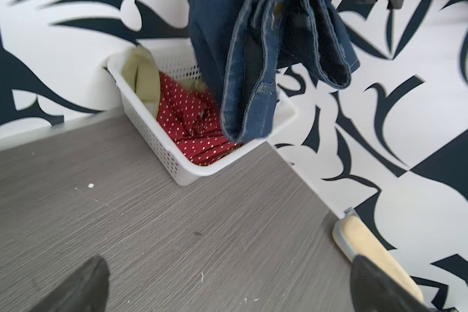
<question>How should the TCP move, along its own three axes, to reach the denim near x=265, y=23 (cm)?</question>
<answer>Move the gripper 4.3 centimetres to the right, 6.4 centimetres up and 20.2 centimetres forward.</answer>
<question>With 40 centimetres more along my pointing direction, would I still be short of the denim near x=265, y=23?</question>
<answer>Nope</answer>
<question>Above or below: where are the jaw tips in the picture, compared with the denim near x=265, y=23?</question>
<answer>In the picture, the jaw tips are below the denim near x=265, y=23.</answer>
